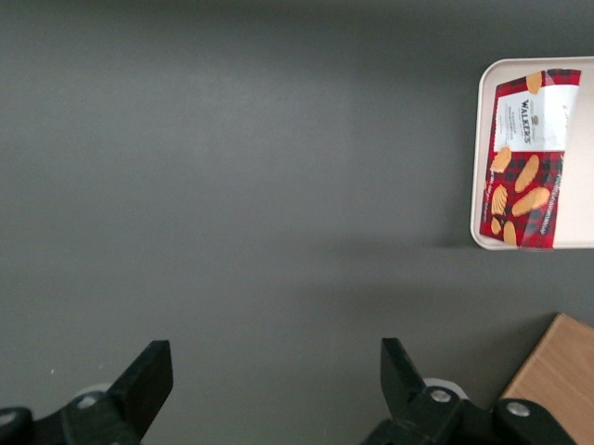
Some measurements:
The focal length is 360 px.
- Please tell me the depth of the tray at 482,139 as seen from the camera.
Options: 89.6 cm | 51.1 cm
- 51.1 cm
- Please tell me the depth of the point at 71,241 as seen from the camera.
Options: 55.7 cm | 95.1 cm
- 55.7 cm
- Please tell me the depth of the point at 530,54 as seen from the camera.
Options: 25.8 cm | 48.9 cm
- 48.9 cm
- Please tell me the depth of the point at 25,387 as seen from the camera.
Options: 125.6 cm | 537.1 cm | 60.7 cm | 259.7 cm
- 60.7 cm
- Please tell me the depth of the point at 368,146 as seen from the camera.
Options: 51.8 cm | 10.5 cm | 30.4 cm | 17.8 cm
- 51.8 cm
